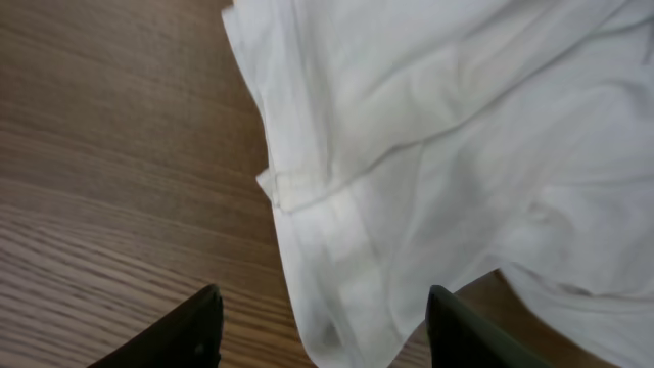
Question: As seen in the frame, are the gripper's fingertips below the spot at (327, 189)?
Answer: yes

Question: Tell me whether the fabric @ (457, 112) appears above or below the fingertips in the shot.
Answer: above

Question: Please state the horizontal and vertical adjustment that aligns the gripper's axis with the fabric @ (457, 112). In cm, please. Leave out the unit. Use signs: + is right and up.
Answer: +8, +2

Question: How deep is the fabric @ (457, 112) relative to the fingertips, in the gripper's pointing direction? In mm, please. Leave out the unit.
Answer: 130

